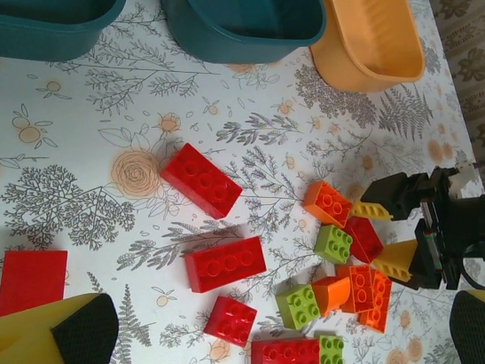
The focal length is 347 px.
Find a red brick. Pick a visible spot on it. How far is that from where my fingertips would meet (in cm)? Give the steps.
Where the fingertips would meet: pixel (282, 307), depth ≈ 9.4 cm
Red brick: pixel (366, 239), depth ≈ 38.6 cm
Forward = object depth − fingertip depth = 38.6 − 9.4 = 29.2 cm
Right of the fingertips ≈ 9.9 cm
Down from the fingertips ≈ 3.0 cm
Distance = √(forward² + right² + down²) = √(29.2² + 9.9² + 3.0²) = 31.0 cm
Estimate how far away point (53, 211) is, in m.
0.242
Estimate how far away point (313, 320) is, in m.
0.349
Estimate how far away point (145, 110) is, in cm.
29.7
